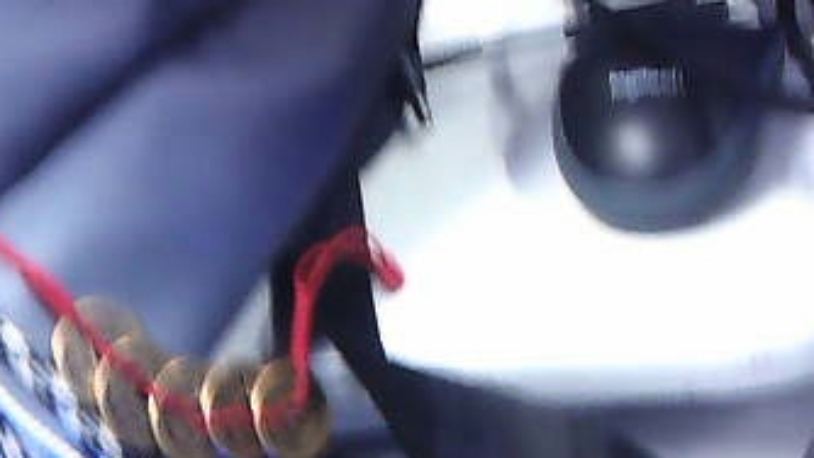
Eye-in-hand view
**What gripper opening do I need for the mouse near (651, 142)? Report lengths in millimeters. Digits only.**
55

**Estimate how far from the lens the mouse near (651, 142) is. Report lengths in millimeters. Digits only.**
297

